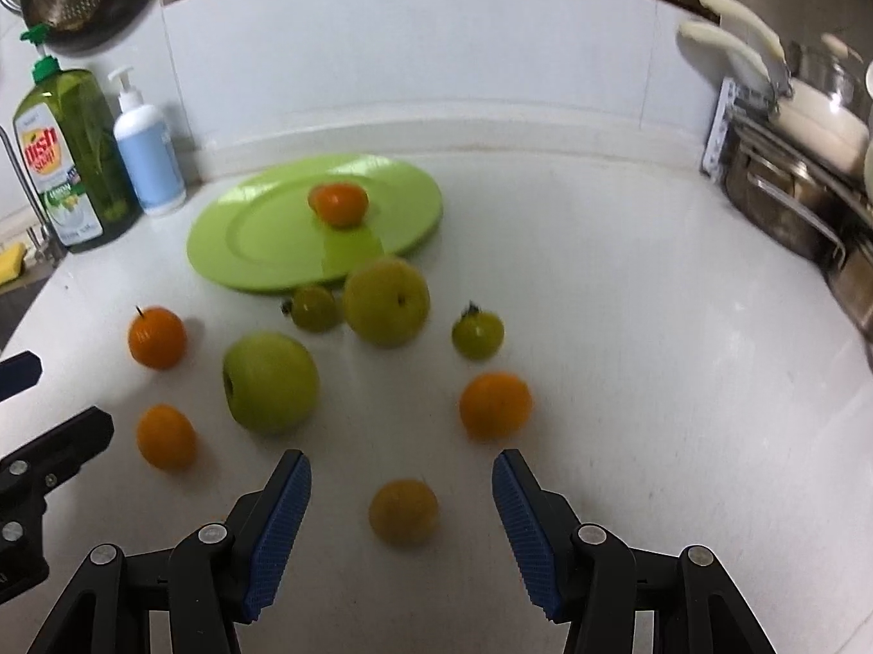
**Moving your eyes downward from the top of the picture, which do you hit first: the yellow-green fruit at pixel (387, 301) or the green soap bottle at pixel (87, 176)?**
The green soap bottle.

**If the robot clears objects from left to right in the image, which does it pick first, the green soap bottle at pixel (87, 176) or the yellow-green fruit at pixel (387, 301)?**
The green soap bottle.

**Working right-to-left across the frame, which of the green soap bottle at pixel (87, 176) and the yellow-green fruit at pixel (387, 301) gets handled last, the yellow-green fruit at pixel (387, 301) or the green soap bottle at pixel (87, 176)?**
The green soap bottle.

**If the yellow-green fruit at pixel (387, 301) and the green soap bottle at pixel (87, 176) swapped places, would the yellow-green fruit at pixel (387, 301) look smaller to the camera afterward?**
Yes.

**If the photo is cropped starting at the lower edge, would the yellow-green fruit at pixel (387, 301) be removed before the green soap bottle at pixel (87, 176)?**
Yes.

